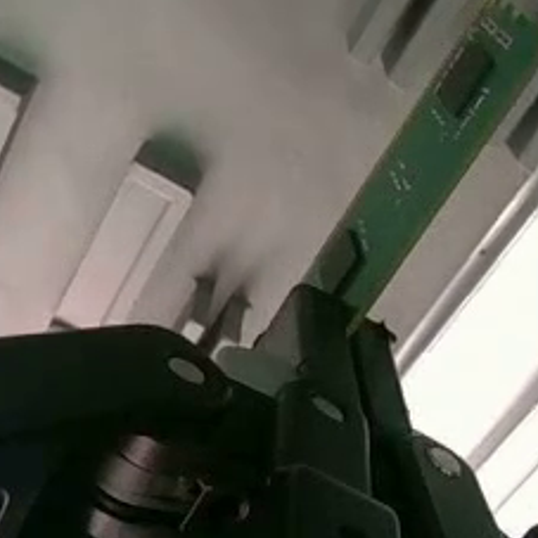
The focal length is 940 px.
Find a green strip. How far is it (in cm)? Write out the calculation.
Pixel: (472, 91)
Opposite edges: (335, 293), (523, 17)
Size in the image = sqrt((523 - 335)**2 + (293 - 17)**2) = 334 px
Real size ~ 5.6 cm
Depth = focal length * real size / size in the image = 940 * 5.6 / 334 = 15.8 cm
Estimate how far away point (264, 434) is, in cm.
12.6
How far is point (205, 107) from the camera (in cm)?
23.5
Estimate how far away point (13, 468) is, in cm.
9.7
